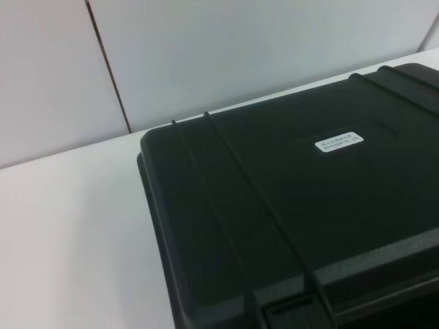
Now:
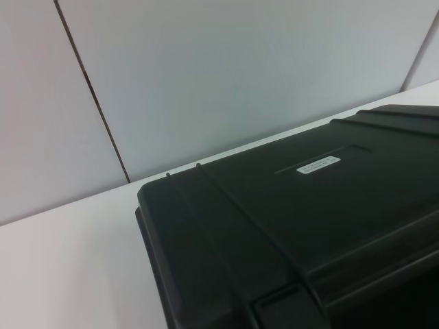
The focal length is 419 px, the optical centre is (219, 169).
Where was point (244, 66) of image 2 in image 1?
[259, 9]
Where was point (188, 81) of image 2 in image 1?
[198, 22]
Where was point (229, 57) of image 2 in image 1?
out of view
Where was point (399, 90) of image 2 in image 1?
[417, 50]
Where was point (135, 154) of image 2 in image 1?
[138, 101]
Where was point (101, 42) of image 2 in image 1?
out of view
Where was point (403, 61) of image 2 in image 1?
[425, 17]
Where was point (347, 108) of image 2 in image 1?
[364, 65]
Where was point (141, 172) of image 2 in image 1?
[143, 122]
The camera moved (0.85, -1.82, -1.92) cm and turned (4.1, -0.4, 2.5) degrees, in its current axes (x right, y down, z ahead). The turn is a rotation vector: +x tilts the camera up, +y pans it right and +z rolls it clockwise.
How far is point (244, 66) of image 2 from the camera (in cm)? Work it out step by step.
In image 1: (259, 9)
Lens distortion: small
With the camera's turn undone = (259, 9) rotated by (-4.1, 0.4, -2.5) degrees = (255, 41)
Parallax in y = 41 - 66 = -25 px
Pixels from centre = 41 - 169 = -128 px
Depth = (focal length * move down - pixels from centre * move ahead) / parallax = (419 * (-1.82) - (-128) * (-1.92)) / (-25) = (-762.58 - 245.76) / (-25) = -1008.34 / (-25) = 40.3 cm
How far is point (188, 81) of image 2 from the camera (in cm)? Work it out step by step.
In image 1: (198, 22)
Lens distortion: small
With the camera's turn undone = (198, 22) rotated by (-4.1, 0.4, -2.5) degrees = (196, 56)
Parallax in y = 56 - 81 = -25 px
Pixels from centre = 56 - 169 = -113 px
Depth = (focal length * move down - pixels from centre * move ahead) / parallax = (419 * (-1.82) - (-113) * (-1.92)) / (-25) = (-762.58 - 216.96) / (-25) = -979.54 / (-25) = 39.2 cm
